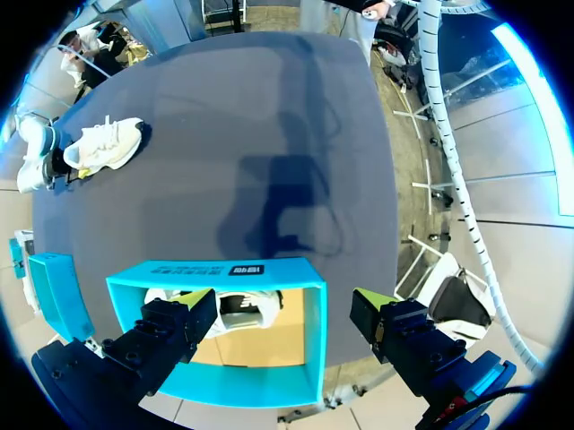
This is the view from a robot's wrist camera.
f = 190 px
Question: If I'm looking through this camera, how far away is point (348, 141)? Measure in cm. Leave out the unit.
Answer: 38.0

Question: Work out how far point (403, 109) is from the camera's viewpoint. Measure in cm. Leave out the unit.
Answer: 120.9

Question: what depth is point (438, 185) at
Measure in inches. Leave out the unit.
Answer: 44.8

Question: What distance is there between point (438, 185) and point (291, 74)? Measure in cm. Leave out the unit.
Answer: 143.3

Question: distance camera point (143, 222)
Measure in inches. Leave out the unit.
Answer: 13.6

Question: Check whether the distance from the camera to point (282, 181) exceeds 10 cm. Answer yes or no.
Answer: yes

